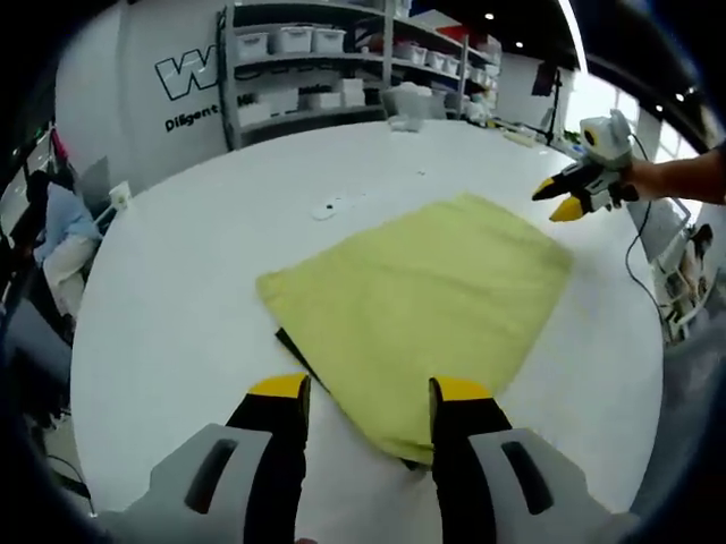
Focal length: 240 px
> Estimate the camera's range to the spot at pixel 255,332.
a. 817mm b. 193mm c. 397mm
b.
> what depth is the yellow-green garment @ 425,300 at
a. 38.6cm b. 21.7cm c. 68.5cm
b.
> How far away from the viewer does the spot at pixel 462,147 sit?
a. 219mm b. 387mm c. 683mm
c.
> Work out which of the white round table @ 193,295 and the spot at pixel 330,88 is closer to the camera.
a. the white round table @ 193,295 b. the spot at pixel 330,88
a.
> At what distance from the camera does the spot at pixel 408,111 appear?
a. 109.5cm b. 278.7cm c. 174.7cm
a.
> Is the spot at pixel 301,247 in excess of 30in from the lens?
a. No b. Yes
a.
